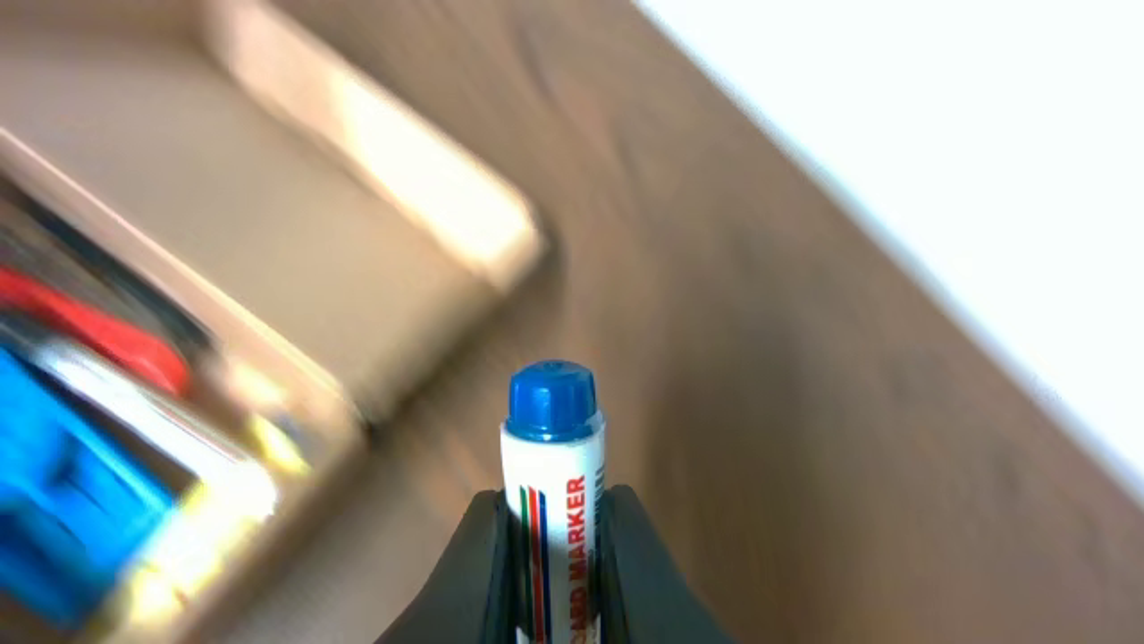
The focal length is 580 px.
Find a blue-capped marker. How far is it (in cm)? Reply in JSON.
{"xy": [555, 423], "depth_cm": 7.4}
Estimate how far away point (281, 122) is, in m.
0.30
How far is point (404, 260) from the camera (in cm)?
27.6
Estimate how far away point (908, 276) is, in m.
0.41
